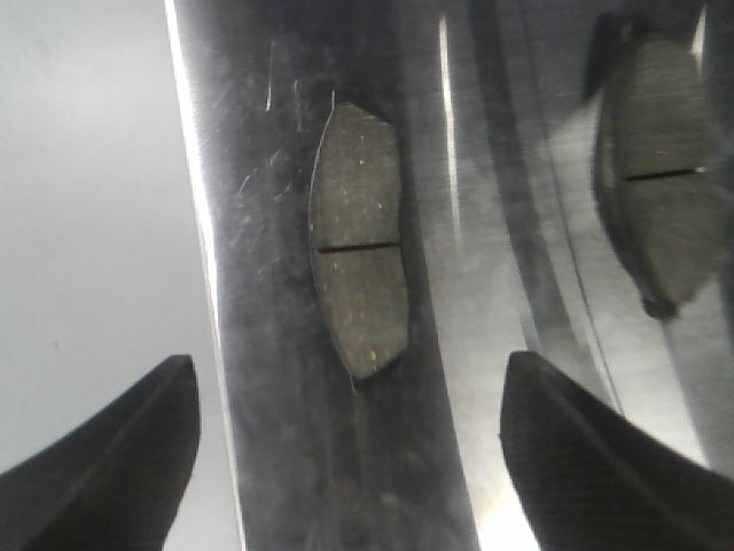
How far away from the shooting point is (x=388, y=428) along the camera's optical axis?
0.714 feet

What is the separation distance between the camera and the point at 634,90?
218 mm

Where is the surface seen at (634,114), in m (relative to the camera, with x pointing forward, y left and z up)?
(0.217, -0.106, 0.051)

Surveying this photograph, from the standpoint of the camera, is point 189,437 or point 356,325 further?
point 356,325

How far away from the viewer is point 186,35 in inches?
8.55

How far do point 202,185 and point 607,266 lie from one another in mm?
159

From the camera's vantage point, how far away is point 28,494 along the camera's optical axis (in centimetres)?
6.9

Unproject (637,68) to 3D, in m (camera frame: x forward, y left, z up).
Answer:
(0.219, -0.107, 0.069)

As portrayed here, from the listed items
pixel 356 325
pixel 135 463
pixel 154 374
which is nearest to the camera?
pixel 135 463

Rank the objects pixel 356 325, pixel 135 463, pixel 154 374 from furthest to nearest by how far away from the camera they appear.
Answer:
pixel 356 325 > pixel 154 374 > pixel 135 463

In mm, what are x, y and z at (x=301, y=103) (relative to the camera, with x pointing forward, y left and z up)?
(218, 21, 56)

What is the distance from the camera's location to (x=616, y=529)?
7.1 cm

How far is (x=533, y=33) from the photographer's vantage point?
22.2 centimetres

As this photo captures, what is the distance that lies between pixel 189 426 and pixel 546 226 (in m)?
0.161

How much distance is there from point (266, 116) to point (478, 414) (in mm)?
140

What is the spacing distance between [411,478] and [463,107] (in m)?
0.144

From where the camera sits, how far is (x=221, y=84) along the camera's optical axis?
8.55 inches

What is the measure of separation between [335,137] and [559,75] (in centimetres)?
9.1

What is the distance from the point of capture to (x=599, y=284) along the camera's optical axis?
22.2 cm

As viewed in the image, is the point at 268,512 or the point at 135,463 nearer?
the point at 135,463

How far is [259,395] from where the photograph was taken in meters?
0.216

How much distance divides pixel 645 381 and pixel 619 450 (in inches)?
6.59

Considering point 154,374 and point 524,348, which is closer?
point 154,374
